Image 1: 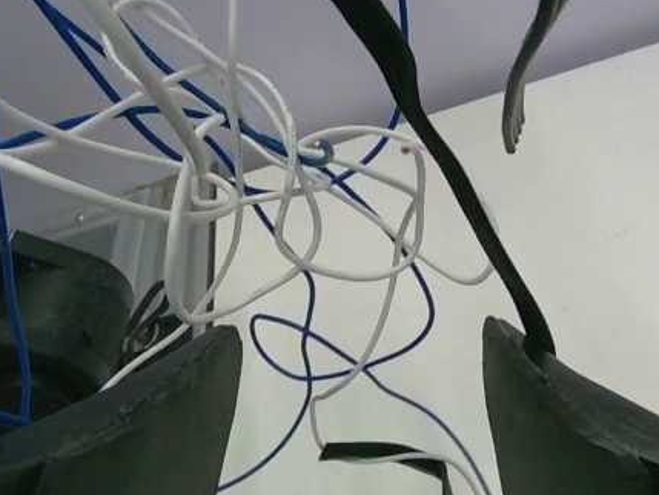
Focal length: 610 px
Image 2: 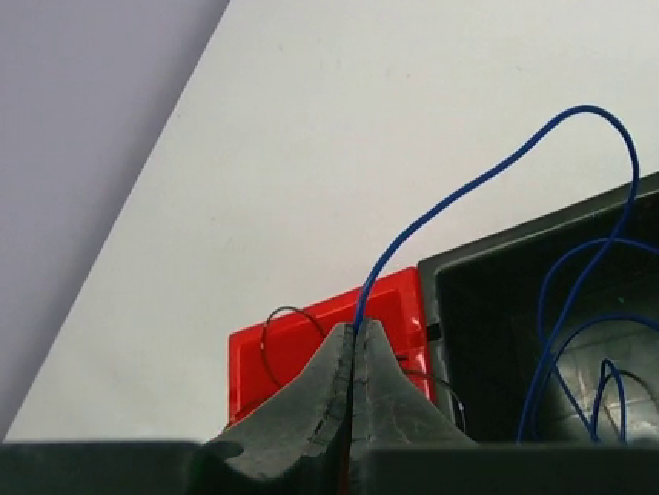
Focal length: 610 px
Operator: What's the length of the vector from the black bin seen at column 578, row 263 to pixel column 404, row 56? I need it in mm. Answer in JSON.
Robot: {"value_mm": 235}
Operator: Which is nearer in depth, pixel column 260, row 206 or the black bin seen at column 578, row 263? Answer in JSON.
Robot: {"value": "black bin seen at column 578, row 263"}
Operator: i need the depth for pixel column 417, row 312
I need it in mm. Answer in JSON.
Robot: {"value_mm": 263}
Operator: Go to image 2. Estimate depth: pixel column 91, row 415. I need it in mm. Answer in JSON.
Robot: {"value_mm": 539}
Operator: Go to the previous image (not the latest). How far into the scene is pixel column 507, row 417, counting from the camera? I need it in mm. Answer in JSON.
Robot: {"value_mm": 117}
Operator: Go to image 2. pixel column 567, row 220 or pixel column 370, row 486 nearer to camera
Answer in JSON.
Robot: {"value": "pixel column 370, row 486"}
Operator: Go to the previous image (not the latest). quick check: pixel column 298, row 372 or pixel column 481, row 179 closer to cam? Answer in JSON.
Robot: {"value": "pixel column 298, row 372"}
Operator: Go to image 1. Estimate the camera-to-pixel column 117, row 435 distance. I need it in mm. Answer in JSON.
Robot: {"value_mm": 83}
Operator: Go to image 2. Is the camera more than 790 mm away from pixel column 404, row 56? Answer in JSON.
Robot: {"value": false}
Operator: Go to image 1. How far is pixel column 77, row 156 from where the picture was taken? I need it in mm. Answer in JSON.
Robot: {"value_mm": 578}
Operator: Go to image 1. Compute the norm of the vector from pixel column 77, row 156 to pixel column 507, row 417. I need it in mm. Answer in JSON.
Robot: {"value_mm": 545}
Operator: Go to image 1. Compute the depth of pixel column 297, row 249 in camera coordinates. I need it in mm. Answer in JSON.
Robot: {"value_mm": 471}
